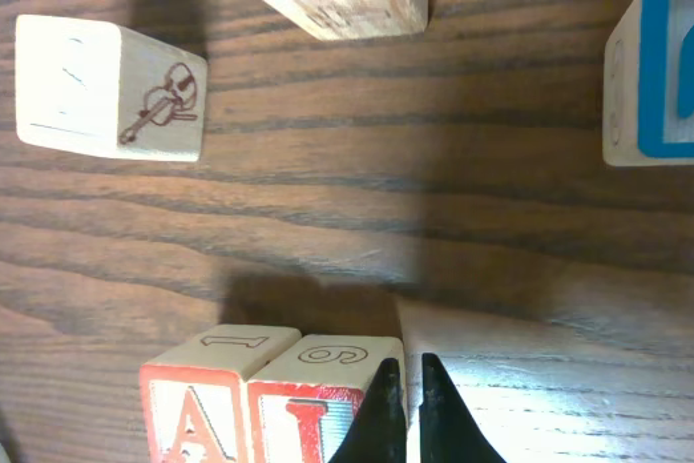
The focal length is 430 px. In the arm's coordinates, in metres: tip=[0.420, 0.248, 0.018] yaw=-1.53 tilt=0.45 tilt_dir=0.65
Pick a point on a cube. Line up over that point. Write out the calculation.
Cube: pixel (196, 413)
Going straight down, the gripper lands at: (421, 359)
Error right in the image: about -0.047 m
Error up in the image: about -0.008 m
Image right, in the arm's axes = (cos(yaw), sin(yaw)) = (cos(-1.53), sin(-1.53)) = (0.041, -0.999)
Image up, in the arm's axes = (-sin(yaw), cos(yaw)) = (0.999, 0.041)
Move = error right * image right + error up * image up = -0.047 * (0.041, -0.999) + (-0.008) * (0.999, 0.041) = (-0.010, 0.047) m
New position = tip + move = (0.420, 0.248) + (-0.010, 0.047) = (0.410, 0.295) m
Distance to move = sqrt((-0.010)^2 + 0.047^2) = 0.048 m
Lined up before moving (within 0.02 m)? 0.048 >= 0.02, so no
